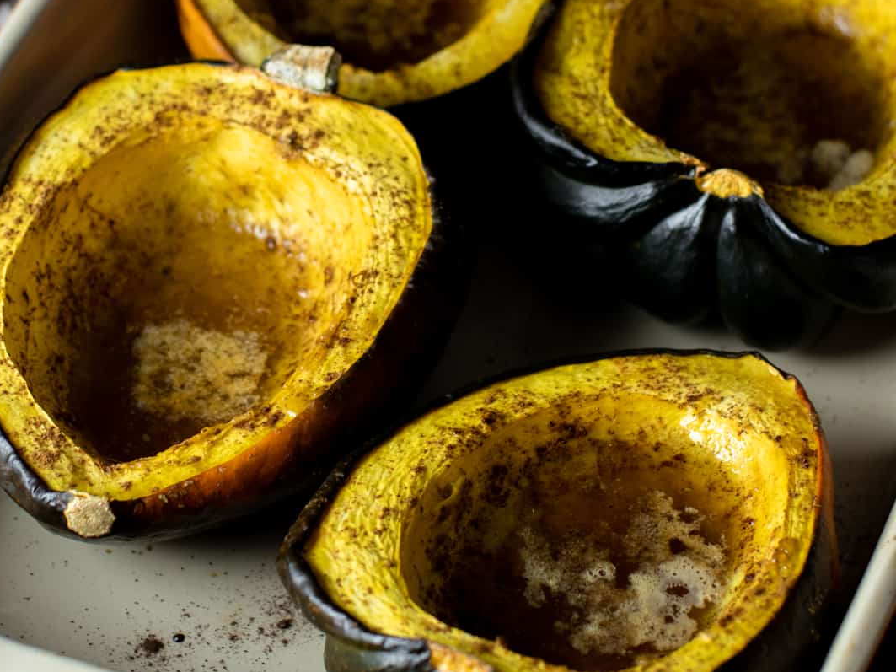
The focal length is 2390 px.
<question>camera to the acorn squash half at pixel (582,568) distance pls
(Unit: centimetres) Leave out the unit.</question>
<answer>55.6</answer>
